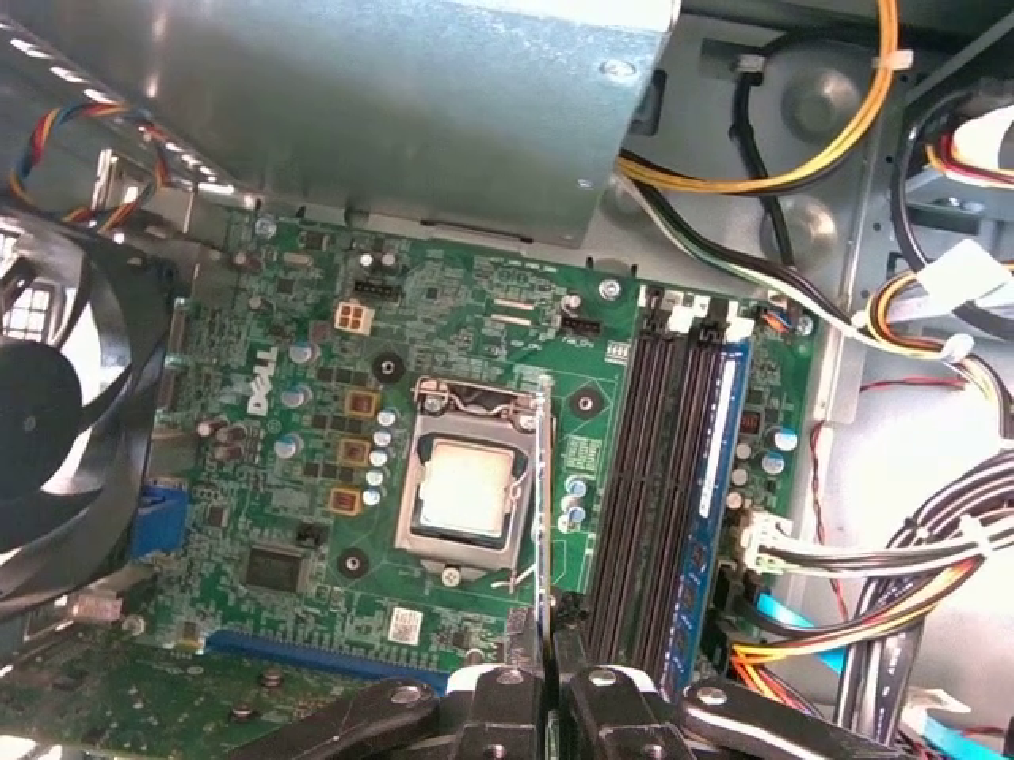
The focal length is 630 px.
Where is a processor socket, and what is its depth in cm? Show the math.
Location: (466, 497)
Edges: (457, 566), (480, 387)
Span in the image = sqrt((480 - 457)^2 + (566 - 387)^2) = 180 px
Actual span ≈ 6.8 cm
Depth = focal length * actual span / span in the image = 630 * 6.8 / 180 = 23.8 cm
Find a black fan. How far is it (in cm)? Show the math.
Location: (65, 521)
Edges: (87, 233), (87, 583)
Span in the image = 583 - 233 = 350 px
Actual span ≈ 9.4 cm
Depth = focal length * actual span / span in the image = 630 * 9.4 / 350 = 16.9 cm
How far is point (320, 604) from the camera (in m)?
0.241
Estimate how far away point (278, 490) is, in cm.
24.1
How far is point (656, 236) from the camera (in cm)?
24.9
